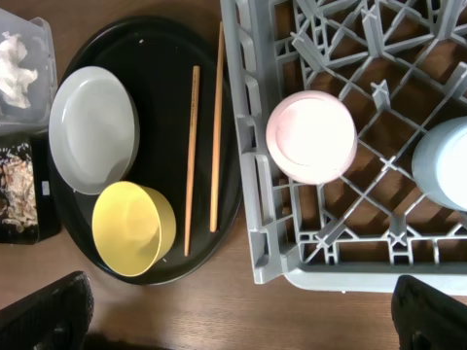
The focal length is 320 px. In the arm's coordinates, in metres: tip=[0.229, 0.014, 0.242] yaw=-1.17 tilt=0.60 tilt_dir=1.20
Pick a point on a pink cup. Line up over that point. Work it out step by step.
Pink cup: pixel (310, 137)
Going straight down, the gripper lands at: (350, 204)
Gap right in the image: about -0.010 m
Gap up in the image: about 0.056 m
Image right, in the arm's axes = (cos(yaw), sin(yaw)) = (cos(-1.17), sin(-1.17)) = (0.390, -0.921)
Image up, in the arm's axes = (-sin(yaw), cos(yaw)) = (0.921, 0.390)
Move = gap right * image right + gap up * image up = -0.010 * (0.390, -0.921) + 0.056 * (0.921, 0.390) = (0.048, 0.031) m
Goal = tip + move = (0.229, 0.014) + (0.048, 0.031) = (0.277, 0.045) m
Length of the move = sqrt(0.048^2 + 0.031^2) = 0.057 m
Already lined up (within 0.02 m)? 0.057 >= 0.02, so no
